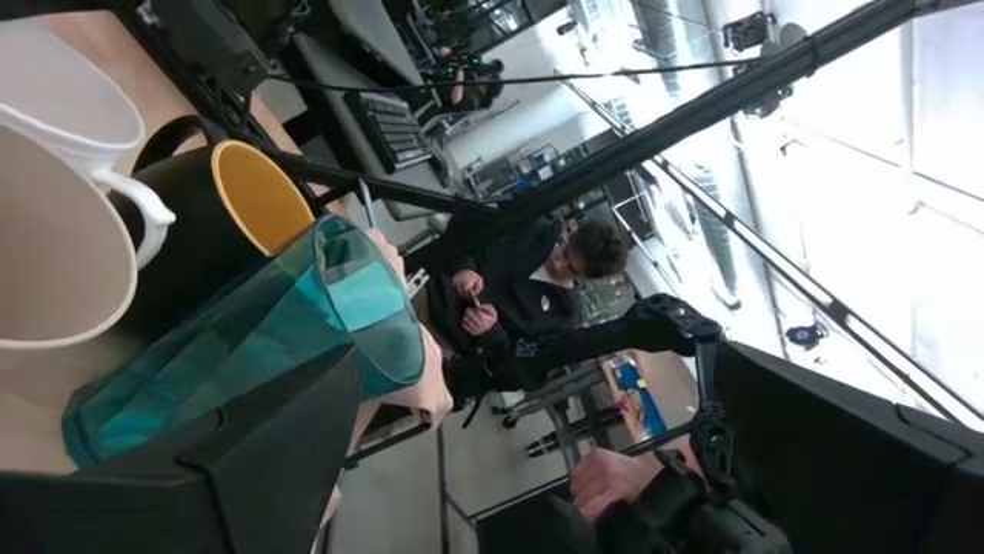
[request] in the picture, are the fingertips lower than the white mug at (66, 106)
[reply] yes
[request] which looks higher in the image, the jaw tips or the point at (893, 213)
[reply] the point at (893, 213)
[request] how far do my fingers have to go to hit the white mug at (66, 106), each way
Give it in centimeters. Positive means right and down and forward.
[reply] (-19.5, -5.4, 12.8)
